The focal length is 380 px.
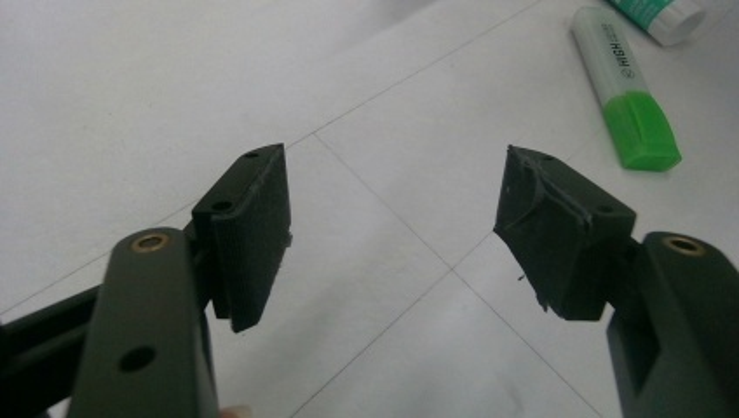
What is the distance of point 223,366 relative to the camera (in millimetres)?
129

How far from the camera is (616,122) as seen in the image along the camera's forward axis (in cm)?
19.3

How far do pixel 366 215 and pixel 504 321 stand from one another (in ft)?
0.228

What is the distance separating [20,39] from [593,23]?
0.324 m

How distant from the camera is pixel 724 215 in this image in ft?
0.583

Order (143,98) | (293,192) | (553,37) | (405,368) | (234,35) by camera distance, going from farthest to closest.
1. (553,37)
2. (234,35)
3. (143,98)
4. (293,192)
5. (405,368)

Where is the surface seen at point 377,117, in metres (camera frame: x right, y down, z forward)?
(0.004, -0.047, 0.194)

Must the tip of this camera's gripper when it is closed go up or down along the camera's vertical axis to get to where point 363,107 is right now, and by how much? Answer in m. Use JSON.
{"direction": "up", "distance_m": 0.048}

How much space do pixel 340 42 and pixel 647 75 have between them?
0.186 metres

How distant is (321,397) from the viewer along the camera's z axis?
12.6cm

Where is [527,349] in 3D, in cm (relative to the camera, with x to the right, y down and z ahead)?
(5.9, 5.2, 14.0)

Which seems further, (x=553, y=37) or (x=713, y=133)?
(x=553, y=37)

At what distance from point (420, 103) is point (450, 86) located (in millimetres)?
23

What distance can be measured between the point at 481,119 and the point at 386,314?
0.378 feet

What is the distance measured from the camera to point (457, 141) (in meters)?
0.189

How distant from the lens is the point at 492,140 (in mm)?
191

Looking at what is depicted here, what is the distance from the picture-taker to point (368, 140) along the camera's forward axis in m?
0.185

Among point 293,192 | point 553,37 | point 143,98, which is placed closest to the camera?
point 293,192

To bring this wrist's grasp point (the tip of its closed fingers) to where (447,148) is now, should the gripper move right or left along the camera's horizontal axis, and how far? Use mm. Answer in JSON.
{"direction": "right", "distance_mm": 33}

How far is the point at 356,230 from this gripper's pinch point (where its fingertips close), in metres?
0.055

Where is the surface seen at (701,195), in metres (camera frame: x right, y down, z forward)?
(0.162, -0.006, 0.183)

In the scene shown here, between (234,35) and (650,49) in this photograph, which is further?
(650,49)

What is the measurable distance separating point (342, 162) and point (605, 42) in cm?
17.1

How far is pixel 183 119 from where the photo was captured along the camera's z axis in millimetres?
184

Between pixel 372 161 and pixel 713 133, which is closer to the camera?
pixel 372 161

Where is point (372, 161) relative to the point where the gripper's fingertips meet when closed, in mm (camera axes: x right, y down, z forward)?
(-3, -18, 72)

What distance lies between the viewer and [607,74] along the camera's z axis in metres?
0.207
